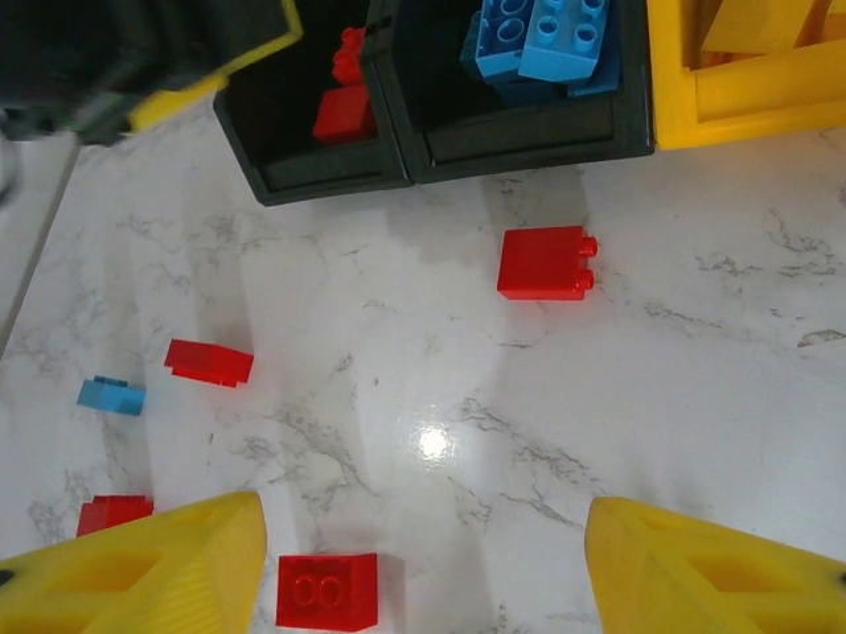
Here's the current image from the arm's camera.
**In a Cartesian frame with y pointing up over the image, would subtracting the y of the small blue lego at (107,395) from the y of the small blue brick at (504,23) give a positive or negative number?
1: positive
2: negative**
1: positive

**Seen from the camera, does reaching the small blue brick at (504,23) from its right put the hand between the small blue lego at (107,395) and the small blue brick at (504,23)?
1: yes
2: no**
2: no

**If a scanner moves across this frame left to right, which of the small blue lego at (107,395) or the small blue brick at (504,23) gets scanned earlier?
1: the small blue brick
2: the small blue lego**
2: the small blue lego

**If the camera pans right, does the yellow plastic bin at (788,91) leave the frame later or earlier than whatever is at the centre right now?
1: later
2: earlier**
1: later

